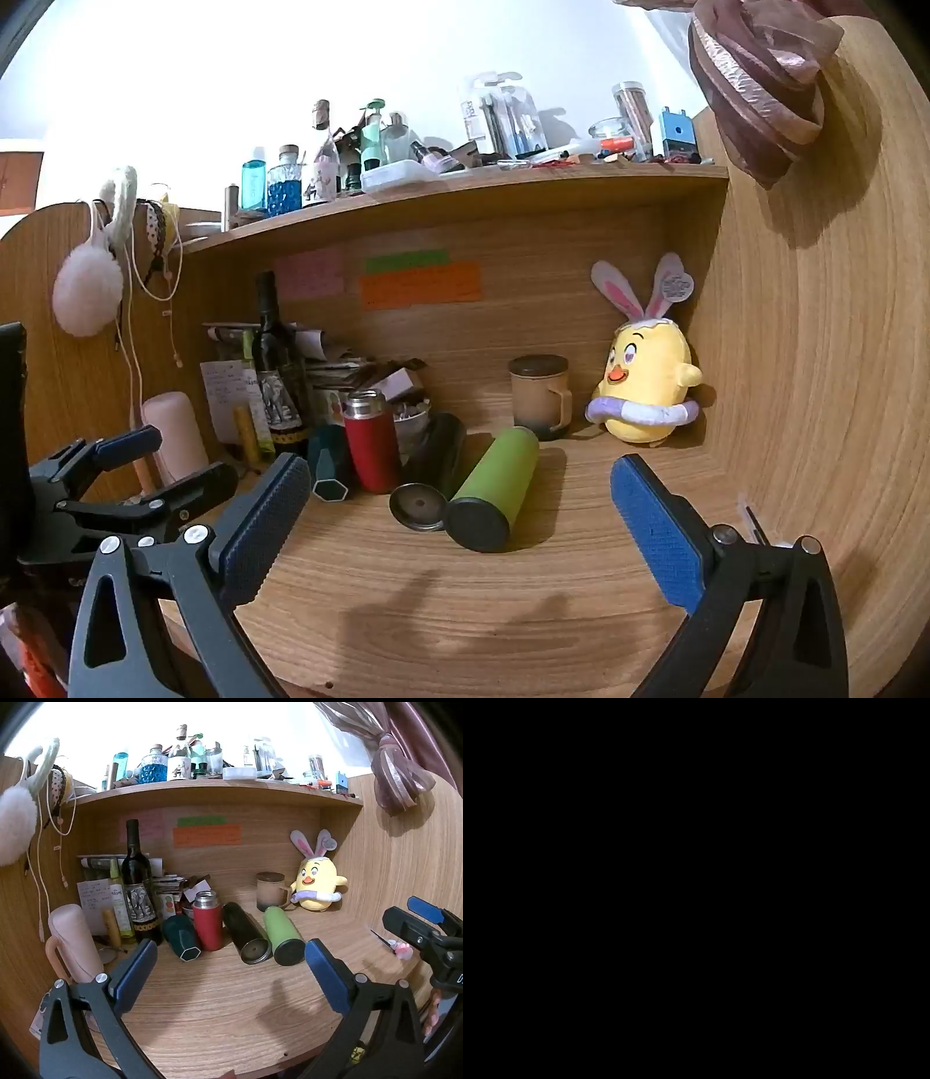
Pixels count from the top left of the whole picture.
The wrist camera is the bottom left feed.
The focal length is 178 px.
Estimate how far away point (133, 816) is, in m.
0.455
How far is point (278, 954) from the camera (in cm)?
31.5
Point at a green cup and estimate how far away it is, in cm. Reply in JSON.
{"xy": [285, 940], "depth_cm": 31.0}
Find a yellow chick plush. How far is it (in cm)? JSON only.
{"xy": [317, 881], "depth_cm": 50.4}
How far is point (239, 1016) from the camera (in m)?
0.221
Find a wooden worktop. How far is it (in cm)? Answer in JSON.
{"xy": [231, 1006], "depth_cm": 24.1}
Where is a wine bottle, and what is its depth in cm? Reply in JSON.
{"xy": [139, 887], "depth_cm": 34.0}
